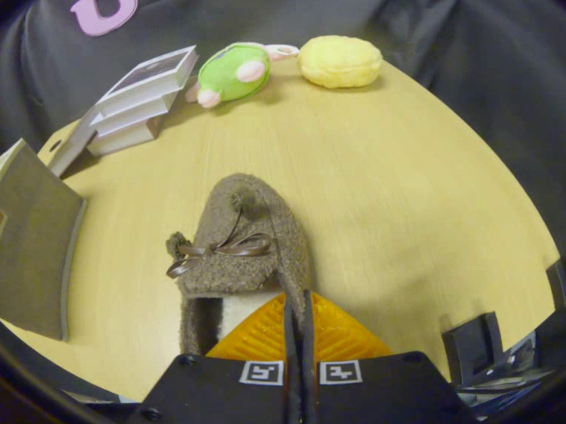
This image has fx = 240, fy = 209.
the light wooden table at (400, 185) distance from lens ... 10 inches.
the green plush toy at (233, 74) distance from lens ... 14 inches.
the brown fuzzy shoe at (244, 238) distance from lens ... 6 inches.
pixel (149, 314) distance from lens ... 8 inches.
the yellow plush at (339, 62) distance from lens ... 14 inches.
